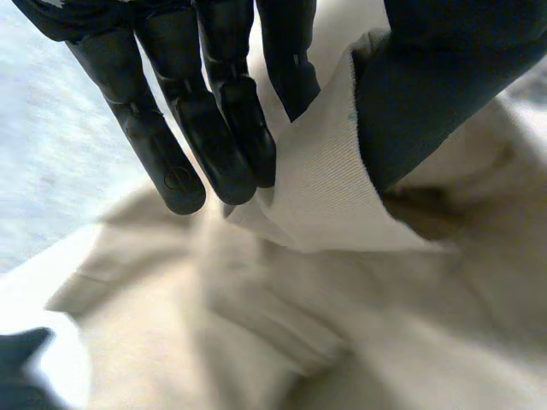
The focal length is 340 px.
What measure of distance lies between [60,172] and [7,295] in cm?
20.3

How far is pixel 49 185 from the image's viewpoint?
0.551m

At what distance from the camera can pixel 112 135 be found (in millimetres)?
581

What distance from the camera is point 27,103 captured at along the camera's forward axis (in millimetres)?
513

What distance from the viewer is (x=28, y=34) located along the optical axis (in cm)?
49.5

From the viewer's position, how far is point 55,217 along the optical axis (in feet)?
1.850

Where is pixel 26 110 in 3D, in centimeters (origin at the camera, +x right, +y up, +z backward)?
(-38.4, 15.1, -51.4)

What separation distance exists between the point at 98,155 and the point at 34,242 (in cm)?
17.9

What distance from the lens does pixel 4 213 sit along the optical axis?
529 mm

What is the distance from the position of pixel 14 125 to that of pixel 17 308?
28.5 cm

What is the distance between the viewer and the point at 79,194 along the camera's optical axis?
1.883 feet

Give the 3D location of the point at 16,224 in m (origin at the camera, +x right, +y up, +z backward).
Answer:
(-0.418, -0.027, -0.539)

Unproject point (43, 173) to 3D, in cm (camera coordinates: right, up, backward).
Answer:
(-37.7, 5.6, -54.3)

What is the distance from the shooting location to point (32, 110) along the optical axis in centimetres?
51.8

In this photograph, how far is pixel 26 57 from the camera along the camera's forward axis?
0.500 meters
